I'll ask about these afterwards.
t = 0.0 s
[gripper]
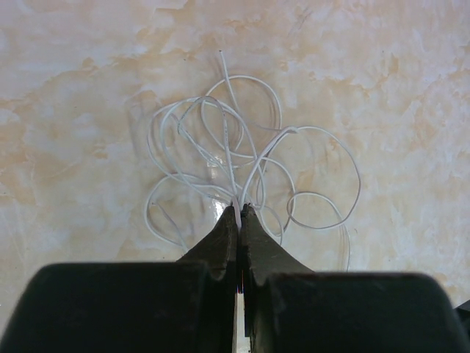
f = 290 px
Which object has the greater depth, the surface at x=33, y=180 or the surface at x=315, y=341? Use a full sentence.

Of the surface at x=33, y=180 and the surface at x=315, y=341, the camera is farther from the surface at x=33, y=180.

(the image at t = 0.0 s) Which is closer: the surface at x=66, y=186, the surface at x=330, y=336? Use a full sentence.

From the camera's viewpoint, the closer of the surface at x=66, y=186 and the surface at x=330, y=336 is the surface at x=330, y=336.

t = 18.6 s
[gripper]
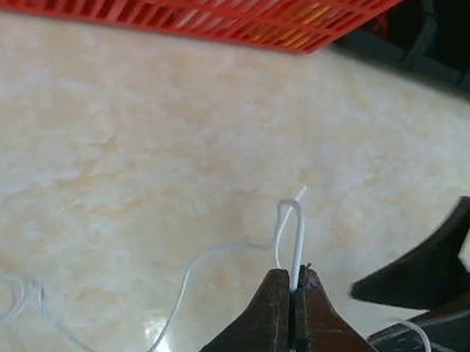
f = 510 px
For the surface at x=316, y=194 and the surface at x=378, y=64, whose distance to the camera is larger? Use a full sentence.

Seen from the camera, of the surface at x=316, y=194 and the surface at x=378, y=64 the further one is the surface at x=378, y=64.

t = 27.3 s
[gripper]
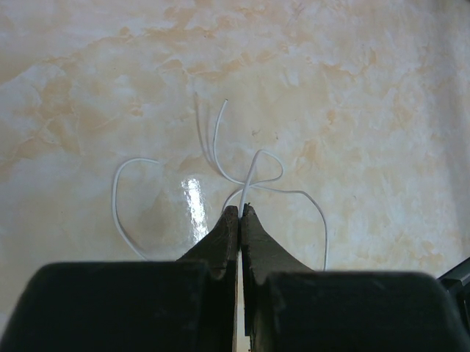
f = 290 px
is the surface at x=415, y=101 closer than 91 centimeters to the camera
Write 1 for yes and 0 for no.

1

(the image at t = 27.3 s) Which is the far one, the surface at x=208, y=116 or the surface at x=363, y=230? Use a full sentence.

Looking at the surface at x=208, y=116 and the surface at x=363, y=230, the one further back is the surface at x=363, y=230.

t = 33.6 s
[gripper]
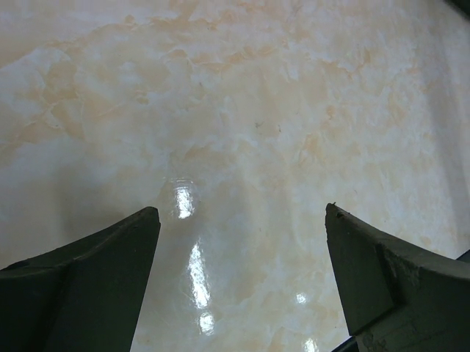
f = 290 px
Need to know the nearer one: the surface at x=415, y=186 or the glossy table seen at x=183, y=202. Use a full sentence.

The surface at x=415, y=186 and the glossy table seen at x=183, y=202 differ in depth, and the closer of them is the glossy table seen at x=183, y=202.

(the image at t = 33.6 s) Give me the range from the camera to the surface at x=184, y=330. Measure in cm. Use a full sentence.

The distance from the camera to the surface at x=184, y=330 is 17 centimeters.

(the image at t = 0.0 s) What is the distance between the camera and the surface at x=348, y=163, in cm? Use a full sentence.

The depth at the surface at x=348, y=163 is 26 centimeters.

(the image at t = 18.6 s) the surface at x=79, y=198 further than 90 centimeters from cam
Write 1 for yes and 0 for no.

0

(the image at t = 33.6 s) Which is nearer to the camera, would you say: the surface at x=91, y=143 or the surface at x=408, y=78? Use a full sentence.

Between the surface at x=408, y=78 and the surface at x=91, y=143, the nearer to the camera turns out to be the surface at x=91, y=143.

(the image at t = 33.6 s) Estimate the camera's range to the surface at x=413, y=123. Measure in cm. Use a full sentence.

The surface at x=413, y=123 is at a depth of 38 centimeters.

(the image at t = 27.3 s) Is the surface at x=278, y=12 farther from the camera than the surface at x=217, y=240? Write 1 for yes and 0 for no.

1

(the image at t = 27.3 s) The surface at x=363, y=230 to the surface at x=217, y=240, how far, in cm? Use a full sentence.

Taking depth into account, the surface at x=363, y=230 and the surface at x=217, y=240 are 23 centimeters apart.

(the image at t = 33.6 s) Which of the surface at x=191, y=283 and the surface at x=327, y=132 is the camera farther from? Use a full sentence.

Of the two, the surface at x=191, y=283 and the surface at x=327, y=132, the farther is the surface at x=327, y=132.

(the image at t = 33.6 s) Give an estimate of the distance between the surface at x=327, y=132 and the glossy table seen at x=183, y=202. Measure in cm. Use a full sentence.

The glossy table seen at x=183, y=202 lies at a distance from the surface at x=327, y=132 of about 16 centimeters.

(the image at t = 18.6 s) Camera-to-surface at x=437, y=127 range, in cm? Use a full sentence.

The surface at x=437, y=127 is at a depth of 72 centimeters.

